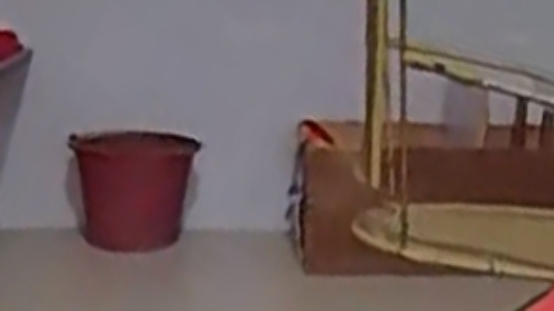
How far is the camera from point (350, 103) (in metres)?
2.872

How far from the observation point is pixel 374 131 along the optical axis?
1.640m

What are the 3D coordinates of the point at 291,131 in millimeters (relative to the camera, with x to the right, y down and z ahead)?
(33, -55, 2976)

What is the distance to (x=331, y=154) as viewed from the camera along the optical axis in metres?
2.851

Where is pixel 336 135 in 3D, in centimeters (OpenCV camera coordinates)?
(13.4, -4.5, 287.9)

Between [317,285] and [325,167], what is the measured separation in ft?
0.856

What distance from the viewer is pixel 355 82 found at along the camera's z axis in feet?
9.410

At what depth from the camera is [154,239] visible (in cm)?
295.1

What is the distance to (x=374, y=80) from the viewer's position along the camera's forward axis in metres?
1.652

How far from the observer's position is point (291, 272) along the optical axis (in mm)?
2905

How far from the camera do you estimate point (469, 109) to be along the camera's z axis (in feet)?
9.635

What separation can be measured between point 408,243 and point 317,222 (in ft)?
4.543

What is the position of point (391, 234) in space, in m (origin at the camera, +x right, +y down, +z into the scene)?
(0.136, 0.094, 1.524)

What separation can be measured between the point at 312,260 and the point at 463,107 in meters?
0.499

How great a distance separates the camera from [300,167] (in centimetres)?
292.5
